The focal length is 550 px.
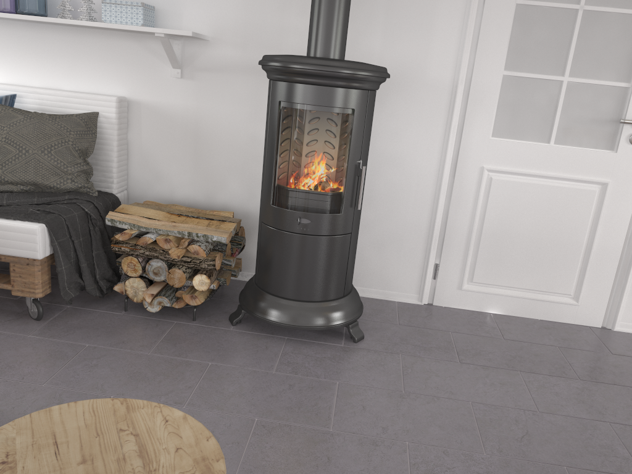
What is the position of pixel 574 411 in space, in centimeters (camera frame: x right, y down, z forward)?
(98, 66, 207)

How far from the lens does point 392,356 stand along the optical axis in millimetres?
2347

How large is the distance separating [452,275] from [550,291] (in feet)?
1.68

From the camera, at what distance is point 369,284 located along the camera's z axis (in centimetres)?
295

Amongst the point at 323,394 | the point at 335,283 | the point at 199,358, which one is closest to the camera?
the point at 323,394

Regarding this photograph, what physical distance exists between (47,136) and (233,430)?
1.64 meters

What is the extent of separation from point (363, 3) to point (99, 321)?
6.19ft

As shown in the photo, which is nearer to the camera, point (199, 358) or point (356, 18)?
point (199, 358)

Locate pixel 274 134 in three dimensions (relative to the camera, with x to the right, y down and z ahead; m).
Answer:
(-0.17, -0.42, 2.26)

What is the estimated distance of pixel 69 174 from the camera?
2516 mm

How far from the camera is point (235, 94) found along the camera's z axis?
109 inches

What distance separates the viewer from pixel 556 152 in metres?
2.67

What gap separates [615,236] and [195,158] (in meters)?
2.17

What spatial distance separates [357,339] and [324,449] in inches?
30.0

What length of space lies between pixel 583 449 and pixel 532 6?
1.91 m

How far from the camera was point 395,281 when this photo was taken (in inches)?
115

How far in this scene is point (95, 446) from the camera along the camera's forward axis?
95 centimetres

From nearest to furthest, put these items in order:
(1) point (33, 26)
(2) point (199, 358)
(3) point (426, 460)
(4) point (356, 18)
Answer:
(3) point (426, 460), (2) point (199, 358), (4) point (356, 18), (1) point (33, 26)

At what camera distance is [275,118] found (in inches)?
88.2

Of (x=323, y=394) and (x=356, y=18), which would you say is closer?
(x=323, y=394)

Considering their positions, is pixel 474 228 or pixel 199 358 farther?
pixel 474 228

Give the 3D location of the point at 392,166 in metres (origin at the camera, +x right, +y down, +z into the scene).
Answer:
(0.39, -0.36, 2.77)

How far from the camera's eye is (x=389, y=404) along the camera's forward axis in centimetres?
199
